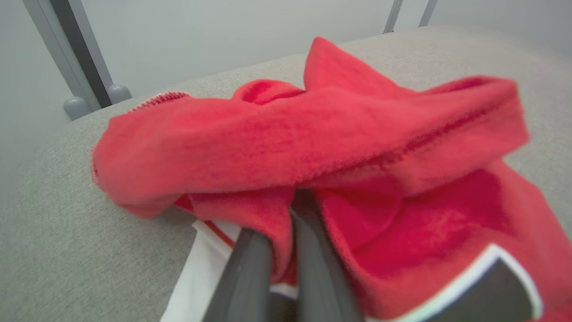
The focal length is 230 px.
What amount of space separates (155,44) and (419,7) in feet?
3.156

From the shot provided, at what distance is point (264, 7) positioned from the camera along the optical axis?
1.934 ft

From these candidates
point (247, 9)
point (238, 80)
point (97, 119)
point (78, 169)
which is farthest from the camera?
point (247, 9)

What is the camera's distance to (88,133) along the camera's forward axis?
0.651ft

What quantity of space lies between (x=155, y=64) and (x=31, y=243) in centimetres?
46.9

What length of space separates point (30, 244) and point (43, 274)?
0.029 meters

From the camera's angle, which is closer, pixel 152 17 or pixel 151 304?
pixel 151 304

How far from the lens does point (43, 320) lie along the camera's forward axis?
10.3 cm

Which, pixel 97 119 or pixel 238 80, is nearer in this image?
pixel 97 119

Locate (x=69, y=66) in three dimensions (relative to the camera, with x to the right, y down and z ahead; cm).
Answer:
(-39.0, -17.1, 40.2)

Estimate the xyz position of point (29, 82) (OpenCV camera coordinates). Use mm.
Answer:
(-440, -134, 374)

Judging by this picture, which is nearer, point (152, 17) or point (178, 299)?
point (178, 299)

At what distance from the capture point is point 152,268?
0.372ft

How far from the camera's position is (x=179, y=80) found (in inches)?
21.81

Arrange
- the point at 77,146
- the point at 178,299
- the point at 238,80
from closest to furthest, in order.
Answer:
the point at 178,299
the point at 77,146
the point at 238,80

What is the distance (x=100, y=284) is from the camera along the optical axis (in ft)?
0.365

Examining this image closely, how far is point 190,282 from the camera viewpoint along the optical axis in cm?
10.3

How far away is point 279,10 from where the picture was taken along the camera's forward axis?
624 mm

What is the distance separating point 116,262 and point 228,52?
0.590 metres

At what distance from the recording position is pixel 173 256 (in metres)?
0.116

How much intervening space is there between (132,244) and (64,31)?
465 mm

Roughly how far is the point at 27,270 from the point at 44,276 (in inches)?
0.60

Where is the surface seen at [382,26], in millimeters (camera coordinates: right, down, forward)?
(417, -583, 995)
